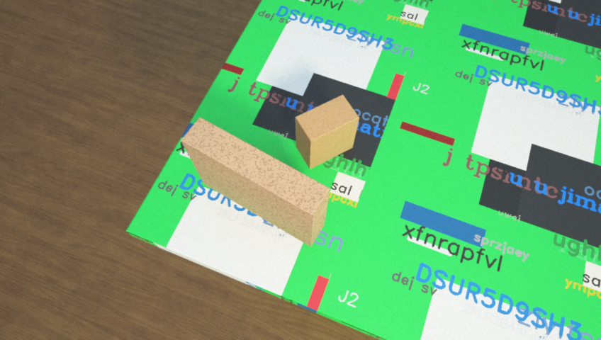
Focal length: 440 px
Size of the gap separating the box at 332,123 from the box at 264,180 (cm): 6 centimetres
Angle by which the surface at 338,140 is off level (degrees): 90 deg
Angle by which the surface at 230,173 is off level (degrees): 90 deg
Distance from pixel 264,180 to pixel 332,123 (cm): 13 centimetres
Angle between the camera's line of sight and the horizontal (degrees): 65 deg
